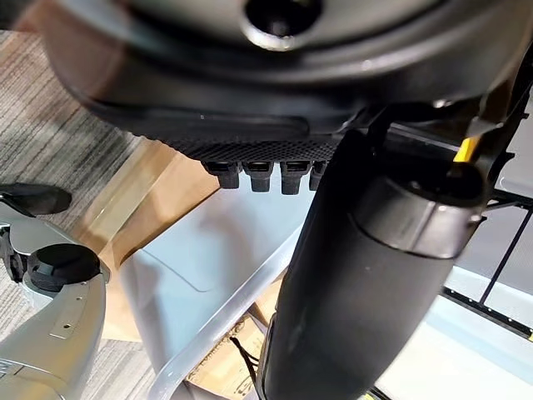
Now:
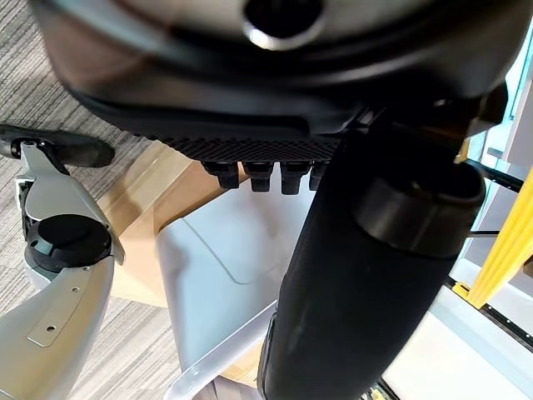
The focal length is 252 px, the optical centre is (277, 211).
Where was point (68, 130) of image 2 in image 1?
[24, 182]
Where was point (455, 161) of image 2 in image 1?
on the gripper
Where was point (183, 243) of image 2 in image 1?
[147, 269]
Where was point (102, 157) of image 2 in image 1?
[60, 203]
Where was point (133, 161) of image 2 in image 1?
[91, 202]
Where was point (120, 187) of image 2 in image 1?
[81, 228]
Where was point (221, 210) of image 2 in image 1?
[180, 234]
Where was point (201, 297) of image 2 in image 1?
[167, 310]
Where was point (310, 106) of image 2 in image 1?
on the gripper
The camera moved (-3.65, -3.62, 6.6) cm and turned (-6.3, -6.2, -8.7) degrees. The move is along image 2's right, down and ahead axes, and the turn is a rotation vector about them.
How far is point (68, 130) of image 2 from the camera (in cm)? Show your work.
In image 1: (24, 182)
Lens distortion: small
Without the rotation = (24, 182) rotated by (6.3, 6.2, 8.7) degrees = (77, 124)
Parallax in x = 77 − 68 = 9 px, too small to triangulate
Depth by eye ≈ 50.3 cm
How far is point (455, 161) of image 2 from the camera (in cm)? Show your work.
In image 1: it moves with the camera, so can't triangulate
Depth by eye ≈ 5.2 cm
